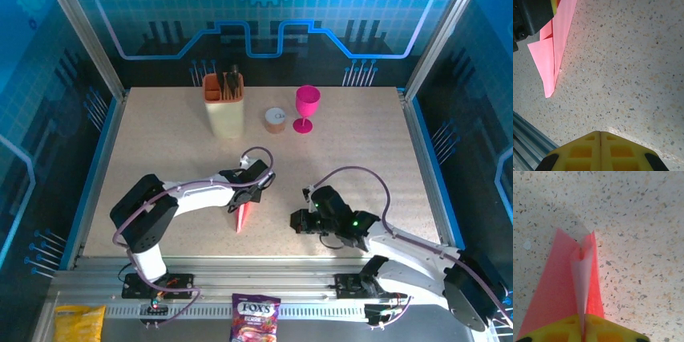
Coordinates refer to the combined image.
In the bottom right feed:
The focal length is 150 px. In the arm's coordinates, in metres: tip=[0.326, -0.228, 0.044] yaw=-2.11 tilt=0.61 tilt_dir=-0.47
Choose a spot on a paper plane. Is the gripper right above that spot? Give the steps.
Paper plane: at (558, 293)
Spot straight below the gripper: (585, 313)
Offset right in the image ≈ -0.022 m
Offset up in the image ≈ 0.016 m
Image right, in the arm's axes = (cos(yaw), sin(yaw)) = (cos(-2.11), sin(-2.11)) = (-0.513, -0.858)
Image up, in the arm's axes = (-sin(yaw), cos(yaw)) = (0.858, -0.513)
Move = offset right × image right + offset up × image up = -0.022 × (-0.513, -0.858) + 0.016 × (0.858, -0.513) = (0.025, 0.011) m
Goal = tip + move = (0.326, -0.228) + (0.025, 0.011) = (0.351, -0.217) m
Length of the move = √(0.025² + 0.011²) = 0.027 m
Lined up (within 0.02 m)? 0.027 ≥ 0.02, so no
